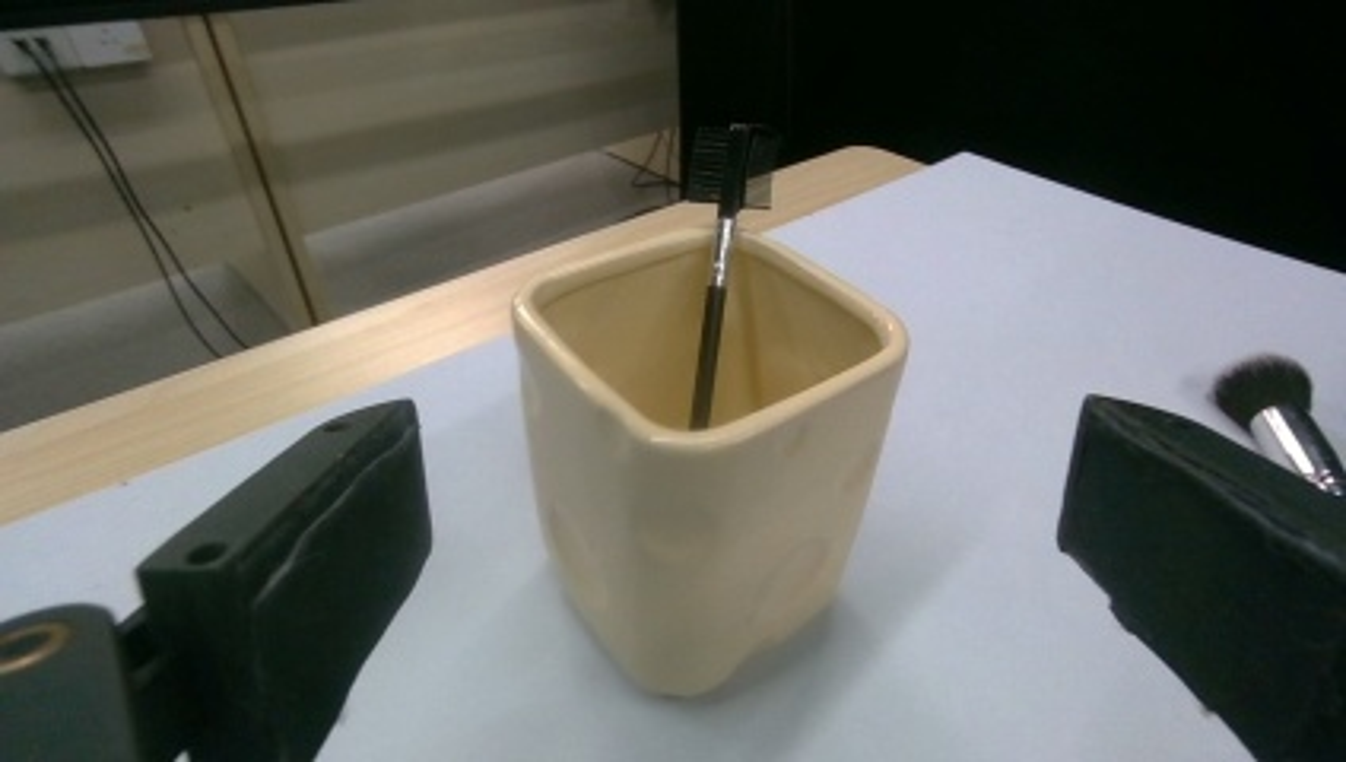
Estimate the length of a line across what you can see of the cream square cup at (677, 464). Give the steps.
Actual size ~ 9.7 cm
Opposite edges: (533, 484), (882, 436)
Apparent size = sqrt((882 - 533)**2 + (484 - 436)**2) = 352 px
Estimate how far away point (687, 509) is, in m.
0.146
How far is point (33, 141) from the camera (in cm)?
96.7
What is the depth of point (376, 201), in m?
1.383
